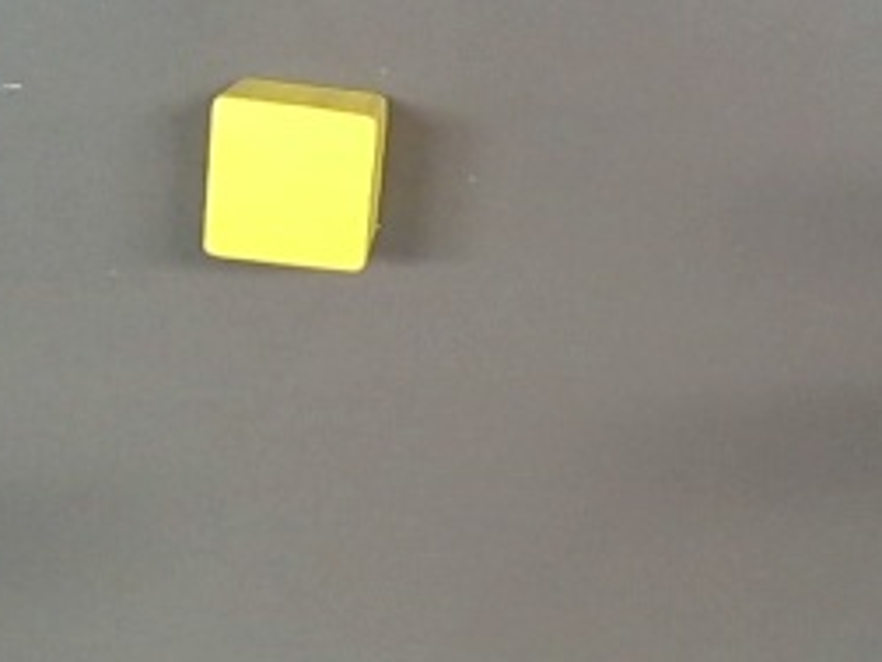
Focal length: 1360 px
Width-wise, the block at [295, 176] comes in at 54 mm.
